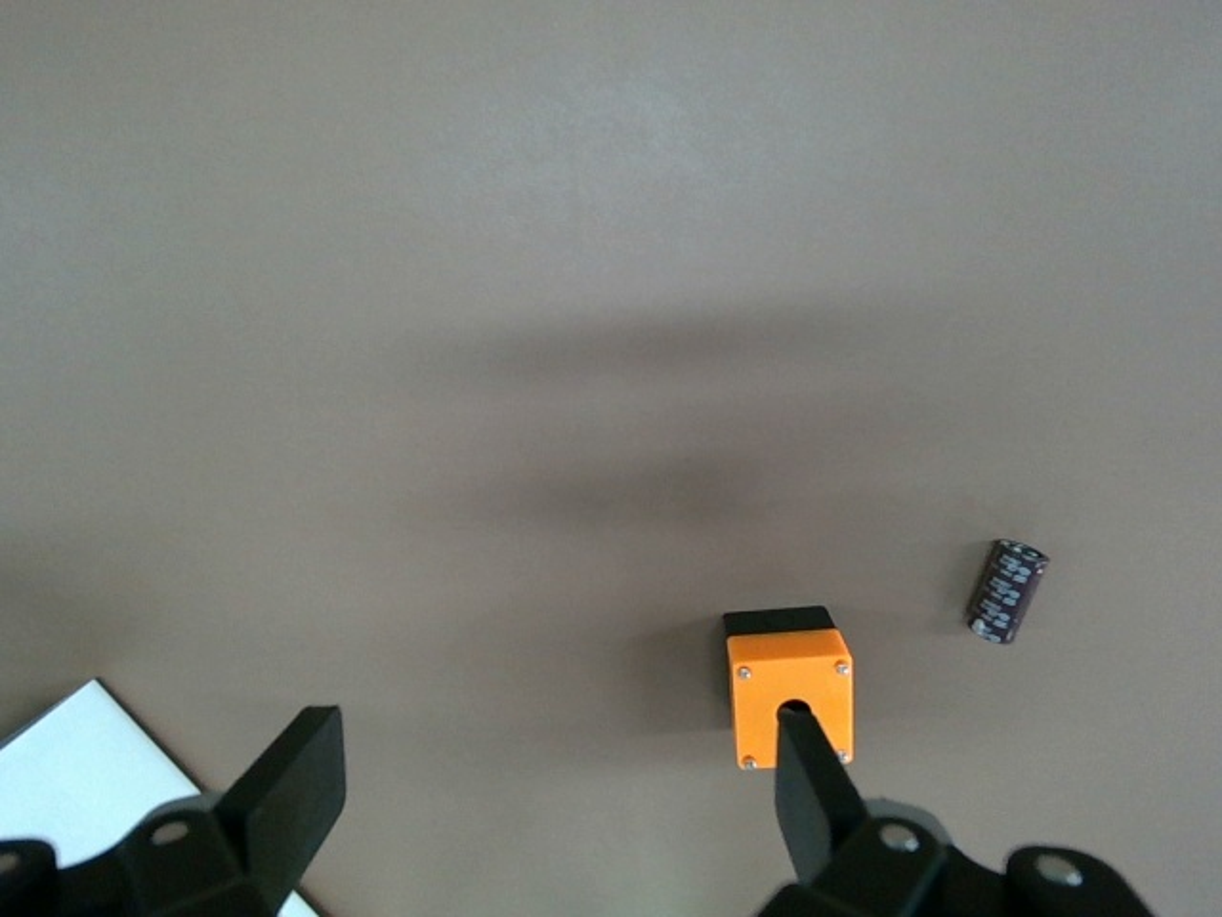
the small dark cylinder at [1007, 591] ↔ the orange cube at [787, 694] distance	157 mm.
the small dark cylinder at [1007, 591] max extent	68 mm.
depth of the orange cube at [787, 694]	452 mm.
